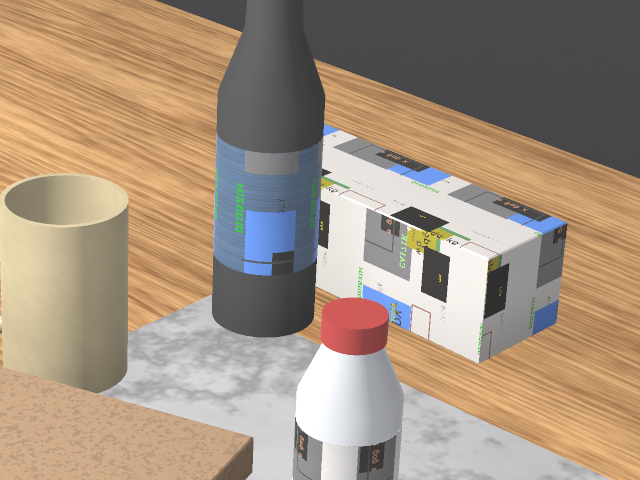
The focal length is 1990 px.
which one closer to camera, the bottle near (349, 399) or the box near (435, 249)? Tell me briefly. The closer one is the bottle.
Distance of the bottle near (349, 399) relative to the box near (435, 249)? Tell me briefly. My estimate is 0.254 m.
how far away is point (353, 209) from point (0, 375)
Tell me briefly. Best guess: 0.236 m.
Depth estimate for point (0, 375), please. Tell me briefly. 1.042 m or so.
What's the z-distance of point (353, 209) from the camera? Tell me briefly. It's 1.155 m away.
What's the range from the camera to point (394, 351)? Tell me briefly. Estimated at 1.131 m.
Camera-to-point (407, 406) range? Tell me briefly. Point (407, 406) sits about 1.076 m away.
